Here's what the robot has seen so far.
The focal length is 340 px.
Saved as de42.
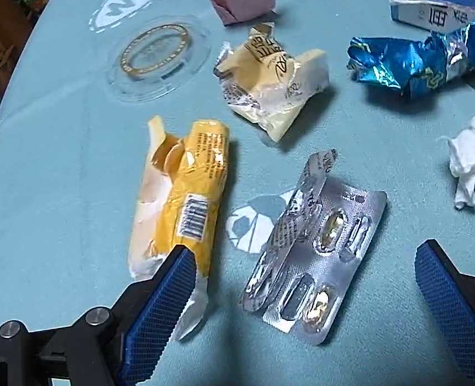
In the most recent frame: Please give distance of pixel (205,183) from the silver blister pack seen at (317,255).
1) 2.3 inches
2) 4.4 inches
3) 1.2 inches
1)

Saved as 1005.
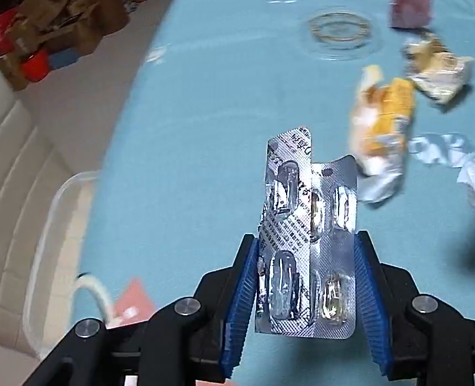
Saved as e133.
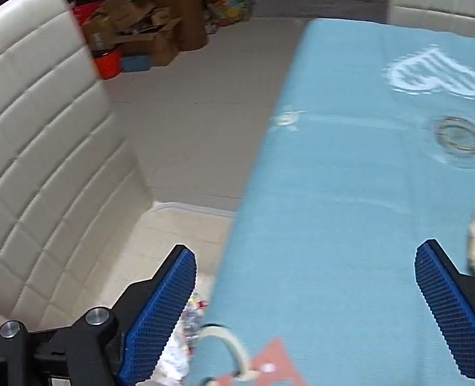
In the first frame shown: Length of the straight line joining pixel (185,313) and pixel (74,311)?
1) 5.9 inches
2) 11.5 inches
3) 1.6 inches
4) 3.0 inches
4)

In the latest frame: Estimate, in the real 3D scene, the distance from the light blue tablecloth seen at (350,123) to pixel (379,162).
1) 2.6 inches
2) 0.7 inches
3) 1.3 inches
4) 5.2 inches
1)

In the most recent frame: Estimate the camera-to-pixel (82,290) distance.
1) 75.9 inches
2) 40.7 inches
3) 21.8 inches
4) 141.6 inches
3)

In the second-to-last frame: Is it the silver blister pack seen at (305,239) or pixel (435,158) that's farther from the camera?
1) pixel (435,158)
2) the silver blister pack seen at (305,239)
1)

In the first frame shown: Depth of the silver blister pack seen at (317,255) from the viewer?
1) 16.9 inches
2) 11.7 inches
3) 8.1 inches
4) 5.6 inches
4)

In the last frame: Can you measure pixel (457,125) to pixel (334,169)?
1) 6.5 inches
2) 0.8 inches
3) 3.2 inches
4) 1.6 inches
1)

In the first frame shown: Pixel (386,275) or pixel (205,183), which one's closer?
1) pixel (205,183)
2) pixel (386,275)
2)

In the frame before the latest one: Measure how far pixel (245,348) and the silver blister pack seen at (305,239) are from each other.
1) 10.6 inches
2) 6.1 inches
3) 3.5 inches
3)

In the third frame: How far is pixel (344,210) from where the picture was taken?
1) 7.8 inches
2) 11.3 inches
2)

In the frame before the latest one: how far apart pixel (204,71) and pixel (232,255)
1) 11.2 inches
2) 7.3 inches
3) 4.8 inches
2)

